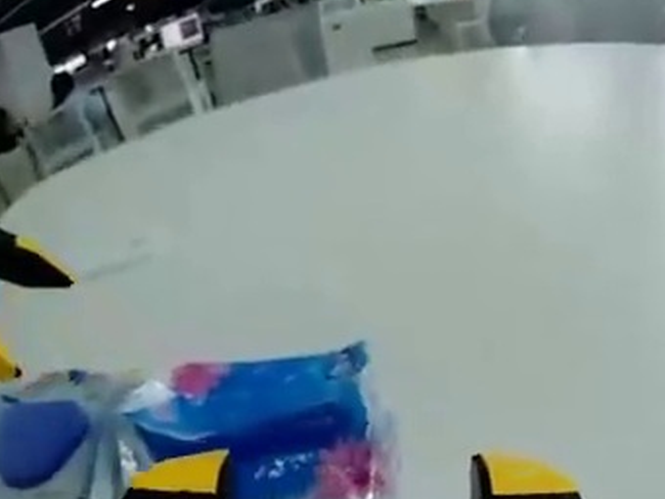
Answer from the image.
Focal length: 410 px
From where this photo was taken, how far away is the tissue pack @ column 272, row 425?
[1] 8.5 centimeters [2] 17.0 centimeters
[2] 17.0 centimeters
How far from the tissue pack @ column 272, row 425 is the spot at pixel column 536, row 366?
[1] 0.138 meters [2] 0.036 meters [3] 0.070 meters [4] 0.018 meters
[1] 0.138 meters
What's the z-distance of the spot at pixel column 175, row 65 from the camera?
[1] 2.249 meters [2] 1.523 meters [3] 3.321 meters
[1] 2.249 meters
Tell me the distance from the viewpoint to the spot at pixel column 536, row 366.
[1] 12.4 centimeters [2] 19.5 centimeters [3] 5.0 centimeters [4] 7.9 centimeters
[2] 19.5 centimeters
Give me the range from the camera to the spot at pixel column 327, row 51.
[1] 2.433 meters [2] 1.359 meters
[2] 1.359 meters
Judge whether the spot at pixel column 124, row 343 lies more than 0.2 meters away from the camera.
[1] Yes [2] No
[1] Yes
